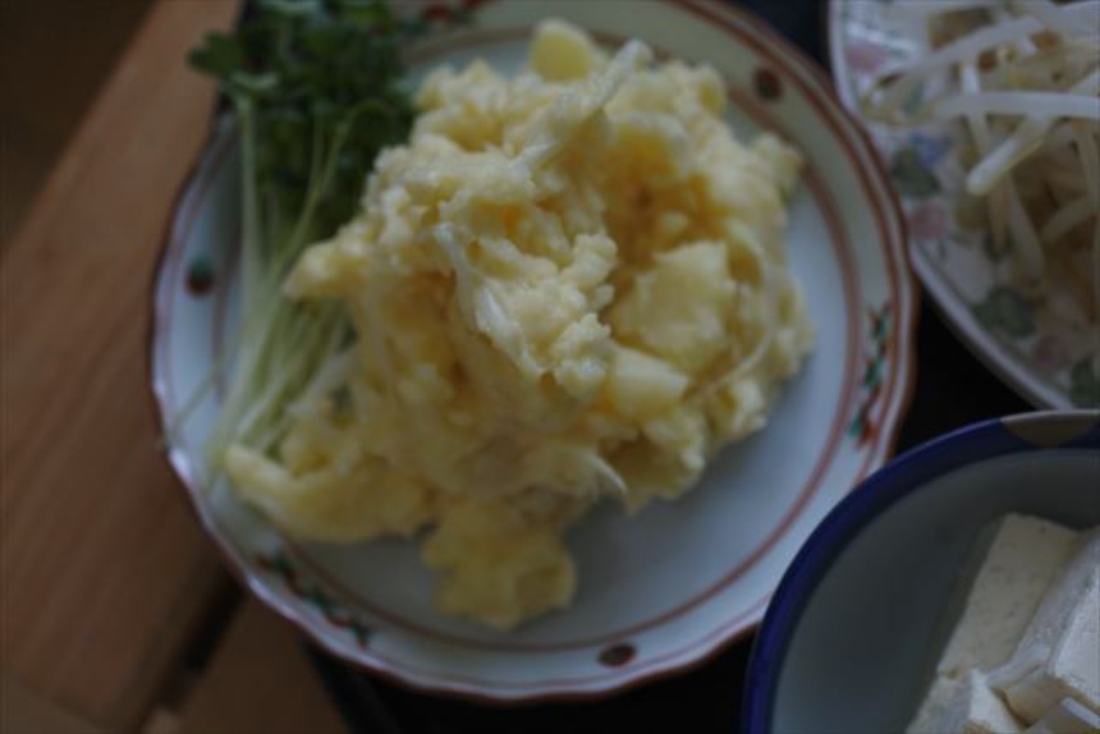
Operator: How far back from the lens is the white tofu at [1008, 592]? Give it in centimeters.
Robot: About 37.5 centimetres.
